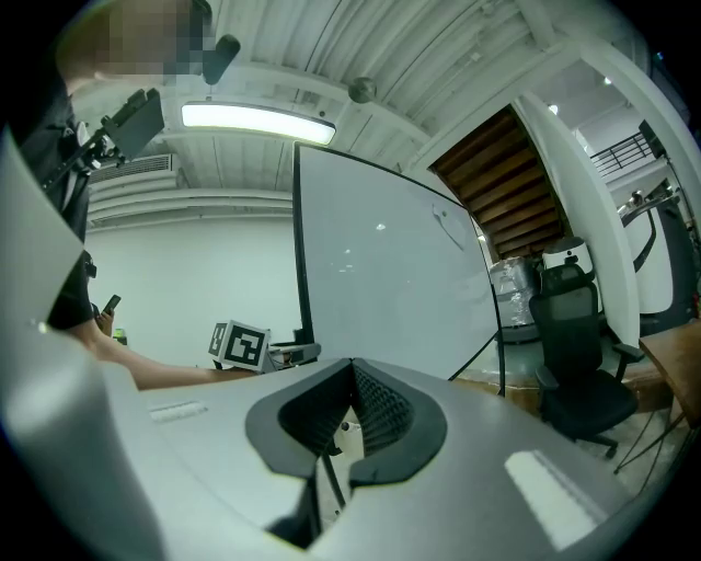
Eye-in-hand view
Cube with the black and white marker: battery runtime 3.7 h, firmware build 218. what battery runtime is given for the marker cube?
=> 3.7 h
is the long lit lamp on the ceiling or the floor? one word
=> ceiling
What depth would a depth sensor at the camera report for the surface at (494, 230) in m? Return JSON.
=> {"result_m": 2.10}
Camera-to-surface at (416, 293) range in m? Return JSON.
=> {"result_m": 0.55}
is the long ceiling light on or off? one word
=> on
Along the viewing direction, how far away is the whiteboard at (383, 264) in m? Return JSON.
=> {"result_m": 0.50}
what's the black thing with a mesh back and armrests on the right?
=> an office chair
